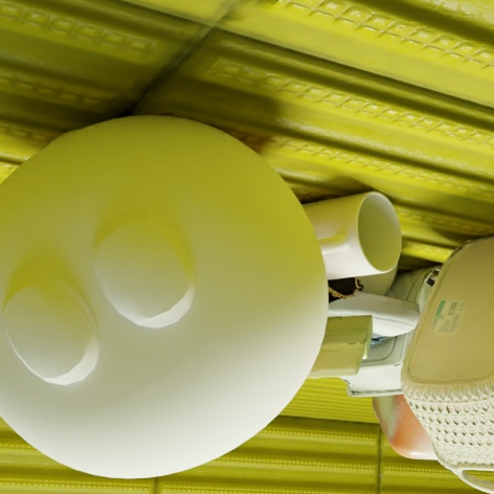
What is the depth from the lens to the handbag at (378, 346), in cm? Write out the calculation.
Edge pixels: (391, 272), (350, 396)
Real span across the view ≈ 15.9 cm
Span in the image = √((391 − 350)² + (396 − 272)²) = 131 px
Focal length ≈ 960 px
Depth = focal length × real span ÷ span in the image = 960 × 15.9 ÷ 131 = 116.5 cm
